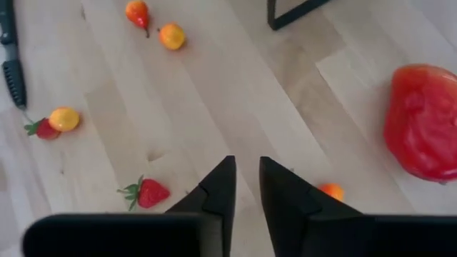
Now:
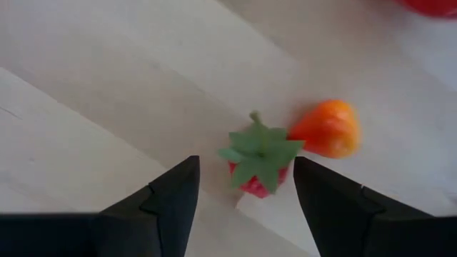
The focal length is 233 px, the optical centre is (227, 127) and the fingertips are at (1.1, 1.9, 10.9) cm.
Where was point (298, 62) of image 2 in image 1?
[330, 163]
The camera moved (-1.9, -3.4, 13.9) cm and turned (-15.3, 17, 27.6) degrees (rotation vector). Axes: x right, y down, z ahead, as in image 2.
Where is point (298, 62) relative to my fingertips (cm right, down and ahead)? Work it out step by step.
Same point in image 1: (330, 163)
Lens distortion: small
Corrected for the turn = (330, 163) rotated by (15.3, -17, -27.6) degrees = (248, 69)
Shift in x = 248 − 298 = -50 px
Pixels from centre = 248 − 227 = 21 px
Depth = (focal length × move right − pixels from centre × move ahead) ÷ shift = (233 × (-1.9) − 21 × 13.9) ÷ (-50) = (-442.7 − 291.9) ÷ (-50) = -734.6 ÷ (-50) = 14.7 cm
Right of the camera = (x − centre x) × depth ÷ focal length = (298 − 227) × 14.7 ÷ 233 = 4.5 cm
Down from the camera = (y − centre y) × depth ÷ focal length = (62 − 127) × 14.7 ÷ 233 = -4.1 cm
Offset = (right, down, depth) − fingertips = (4.5, -4.1, 14.7) − (1.1, 1.9, 10.9) = (3.4, -6.0, 3.8) cm
Between the fingers? no
